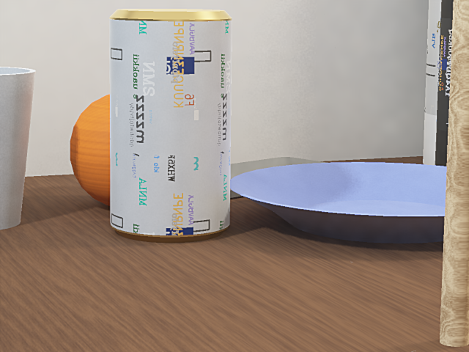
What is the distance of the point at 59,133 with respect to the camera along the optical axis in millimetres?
849

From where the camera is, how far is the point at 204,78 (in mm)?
624

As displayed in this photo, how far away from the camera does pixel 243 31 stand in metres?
0.891

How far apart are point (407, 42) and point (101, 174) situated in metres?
0.344

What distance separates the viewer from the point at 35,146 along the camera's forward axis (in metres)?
0.844

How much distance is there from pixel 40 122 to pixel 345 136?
24.3 centimetres

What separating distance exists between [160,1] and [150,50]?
9.95 inches

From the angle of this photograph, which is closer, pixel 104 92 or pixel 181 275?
pixel 181 275

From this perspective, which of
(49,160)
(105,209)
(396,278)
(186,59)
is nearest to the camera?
(396,278)

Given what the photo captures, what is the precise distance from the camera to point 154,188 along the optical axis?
0.629 meters

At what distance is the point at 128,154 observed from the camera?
633 millimetres

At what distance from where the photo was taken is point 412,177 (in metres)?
0.763

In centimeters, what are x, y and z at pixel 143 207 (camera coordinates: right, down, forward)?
(-4.8, 1.6, 63.2)

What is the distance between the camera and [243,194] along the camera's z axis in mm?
659

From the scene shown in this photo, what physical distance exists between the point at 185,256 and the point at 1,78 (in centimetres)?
14.1

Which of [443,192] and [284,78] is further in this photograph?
[284,78]

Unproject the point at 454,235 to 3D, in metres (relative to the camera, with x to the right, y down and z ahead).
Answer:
(0.084, 0.023, 0.455)
